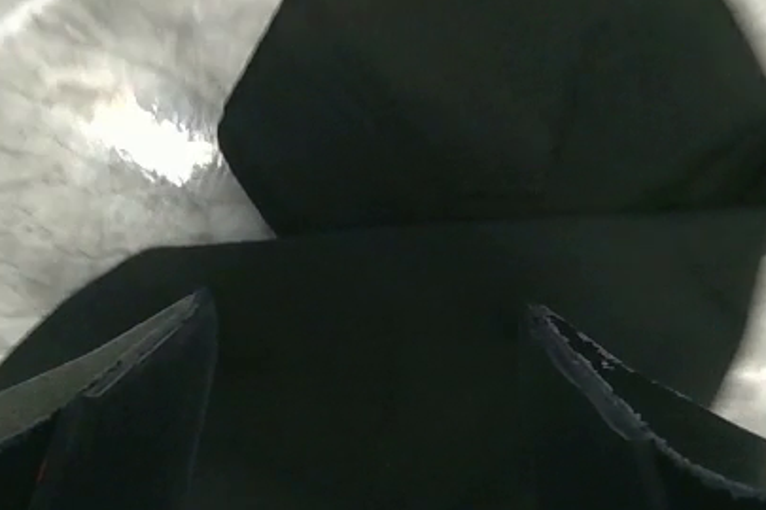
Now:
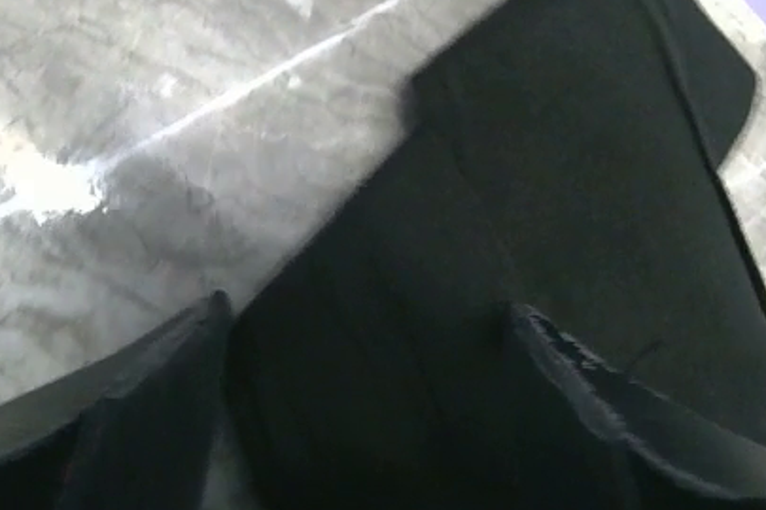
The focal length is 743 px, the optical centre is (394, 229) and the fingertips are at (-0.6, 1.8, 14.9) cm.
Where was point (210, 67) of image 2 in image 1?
out of view
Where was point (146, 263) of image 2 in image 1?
[154, 35]
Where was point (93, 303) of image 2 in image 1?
[117, 75]
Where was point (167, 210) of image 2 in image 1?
out of view
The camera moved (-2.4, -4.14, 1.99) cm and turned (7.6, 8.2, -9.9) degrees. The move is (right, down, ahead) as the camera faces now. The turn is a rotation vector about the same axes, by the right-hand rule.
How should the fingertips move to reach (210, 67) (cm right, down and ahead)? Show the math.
Same point in image 1: out of view, so can't triangulate
Depth by eye: about 15.4 cm
Right of the camera = (x - centre x) * depth / focal length = (210 - 394) * 15.4 / 743 = -3.8 cm
Down from the camera = (y - centre y) * depth / focal length = (67 - 229) * 15.4 / 743 = -3.4 cm
From the fingertips = (right, down, depth) - fingertips = (-3.8, -3.4, 15.4) - (-0.6, 1.8, 14.9) = (-3.2, -5.2, 0.5) cm
Between the fingers? no
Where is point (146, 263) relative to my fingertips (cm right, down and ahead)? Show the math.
Same point in image 1: (154, 35)
Lens distortion: small
Without the rotation = (154, 35) rotated by (-7.6, -8.2, 9.9) degrees = (70, 81)
Parallax in y = 81 - 263 = -182 px
Pixels from centre = 81 - 229 = -148 px
Depth = (focal length * move down - pixels from centre * move ahead) / parallax = (743 * (-4.14) - (-148) * 1.99) / (-182) = (-3076.02 - (-294.52)) / (-182) = -2781.5 / (-182) = 15.3 cm
Right of the camera = (x - centre x) * depth / focal length = (146 - 394) * 15.3 / 743 = -5.1 cm
Down from the camera = (y - centre y) * depth / focal length = (263 - 229) * 15.3 / 743 = 0.7 cm
From the fingertips = (right, down, depth) - fingertips = (-5.1, 0.7, 15.3) - (-0.6, 1.8, 14.9) = (-4.5, -1.1, 0.4) cm
Between the fingers? maybe
